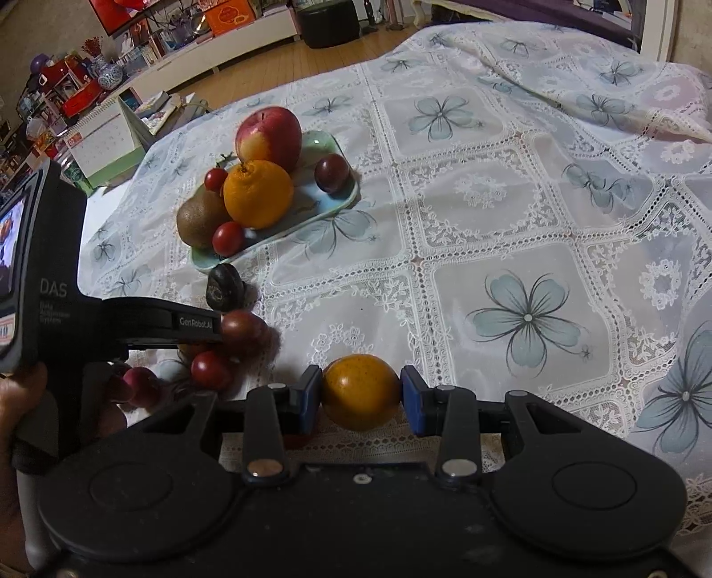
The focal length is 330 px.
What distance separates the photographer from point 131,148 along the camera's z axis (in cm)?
66.5

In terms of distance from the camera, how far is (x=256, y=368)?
0.803ft

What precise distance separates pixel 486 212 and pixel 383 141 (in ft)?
0.496

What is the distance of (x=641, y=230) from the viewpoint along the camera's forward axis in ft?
0.701

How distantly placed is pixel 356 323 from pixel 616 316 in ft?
0.642

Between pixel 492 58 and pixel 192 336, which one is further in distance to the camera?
pixel 492 58

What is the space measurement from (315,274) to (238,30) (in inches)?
106.01

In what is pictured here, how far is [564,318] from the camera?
0.654 feet

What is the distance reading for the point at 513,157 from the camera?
282 mm

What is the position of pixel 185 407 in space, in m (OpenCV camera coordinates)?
(-0.049, 0.032, 0.078)

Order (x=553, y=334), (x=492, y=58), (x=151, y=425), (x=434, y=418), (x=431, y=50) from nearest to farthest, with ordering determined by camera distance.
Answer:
(x=151, y=425) < (x=434, y=418) < (x=553, y=334) < (x=492, y=58) < (x=431, y=50)

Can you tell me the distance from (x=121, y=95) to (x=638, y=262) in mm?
3485

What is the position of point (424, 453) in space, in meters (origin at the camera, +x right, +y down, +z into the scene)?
(0.037, 0.099, 0.185)

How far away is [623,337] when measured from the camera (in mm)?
183

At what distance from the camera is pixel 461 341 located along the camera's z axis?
0.691ft

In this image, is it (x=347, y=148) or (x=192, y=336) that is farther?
(x=347, y=148)

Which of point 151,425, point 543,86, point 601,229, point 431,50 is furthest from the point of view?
point 431,50

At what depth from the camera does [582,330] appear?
19.2cm

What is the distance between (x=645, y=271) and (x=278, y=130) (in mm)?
368

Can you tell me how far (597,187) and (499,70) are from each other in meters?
0.302

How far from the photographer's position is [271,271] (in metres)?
0.289

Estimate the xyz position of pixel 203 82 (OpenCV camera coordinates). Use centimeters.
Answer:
(-130.7, -171.1, 207.2)

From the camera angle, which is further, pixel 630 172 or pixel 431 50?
pixel 431 50
